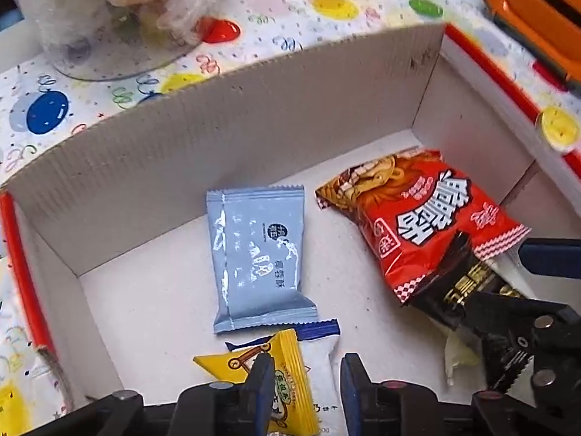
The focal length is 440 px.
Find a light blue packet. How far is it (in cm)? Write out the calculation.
Pixel: (257, 256)
Opposite edges: (251, 187), (266, 325)
Span in the image = √((266 − 251)² + (325 − 187)²) = 139 px
Physical span ≈ 8.5 cm
Distance = focal length × physical span / span in the image = 440 × 8.5 / 139 = 26.9 cm
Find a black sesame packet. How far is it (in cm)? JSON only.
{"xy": [459, 280], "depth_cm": 21.6}
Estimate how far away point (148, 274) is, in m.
0.272
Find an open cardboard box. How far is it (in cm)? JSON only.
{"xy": [254, 104], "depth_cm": 23.4}
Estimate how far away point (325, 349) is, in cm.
24.5
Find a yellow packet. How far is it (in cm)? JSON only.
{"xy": [289, 379], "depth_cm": 22.4}
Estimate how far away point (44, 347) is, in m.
0.145
